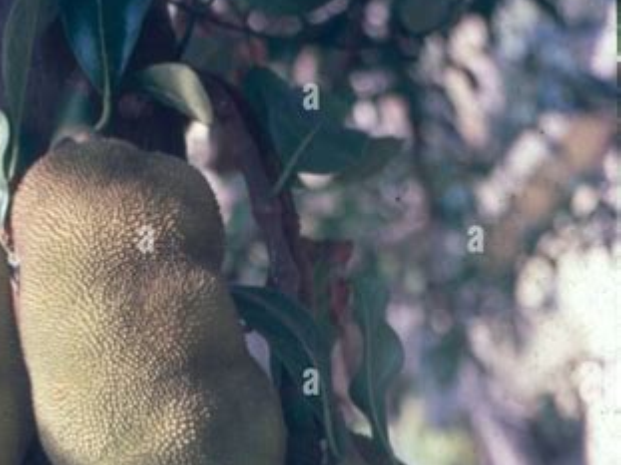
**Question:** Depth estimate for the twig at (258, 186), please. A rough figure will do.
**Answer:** 225 cm

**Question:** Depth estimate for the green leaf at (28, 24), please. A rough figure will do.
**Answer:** 209 cm

